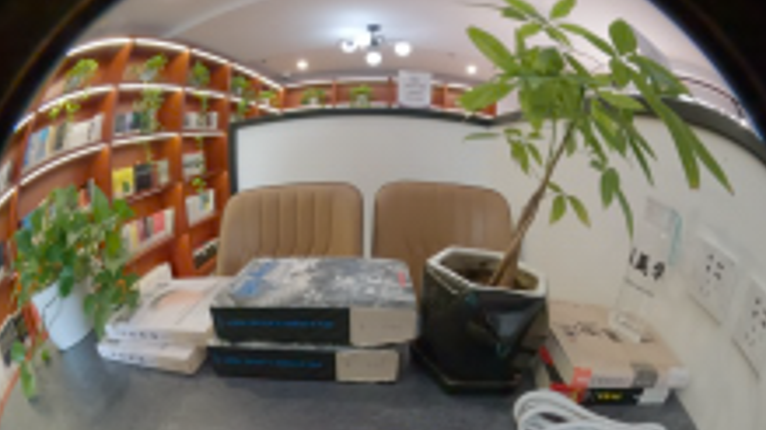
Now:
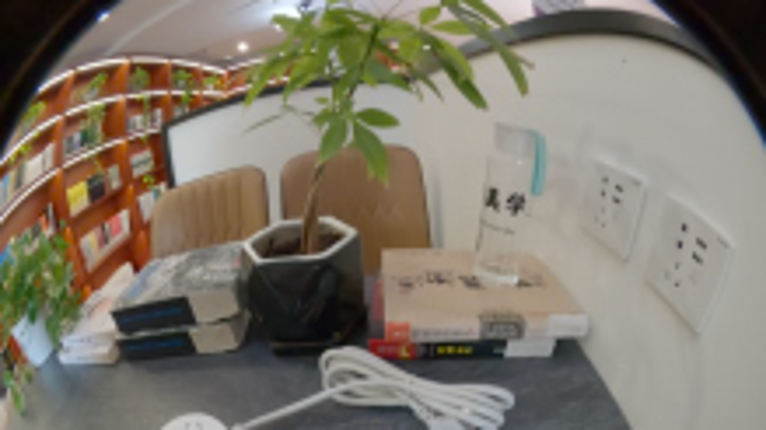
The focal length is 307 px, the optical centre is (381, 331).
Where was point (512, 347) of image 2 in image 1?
[646, 394]
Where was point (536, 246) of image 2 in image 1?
[642, 306]
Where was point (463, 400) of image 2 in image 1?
out of view
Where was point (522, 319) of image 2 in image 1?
[656, 371]
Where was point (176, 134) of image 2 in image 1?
[244, 136]
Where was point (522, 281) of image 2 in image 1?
[642, 337]
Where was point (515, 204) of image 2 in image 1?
[658, 271]
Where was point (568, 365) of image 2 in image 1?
[673, 410]
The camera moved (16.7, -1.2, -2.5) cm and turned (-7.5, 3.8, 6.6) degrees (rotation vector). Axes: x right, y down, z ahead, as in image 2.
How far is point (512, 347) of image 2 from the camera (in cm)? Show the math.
In image 1: (646, 394)
Lens distortion: too large to triangulate
Depth by eye ≈ 30.9 cm
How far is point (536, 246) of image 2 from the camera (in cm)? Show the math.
In image 1: (642, 306)
Lens distortion: too large to triangulate
Depth by eye ≈ 40.9 cm
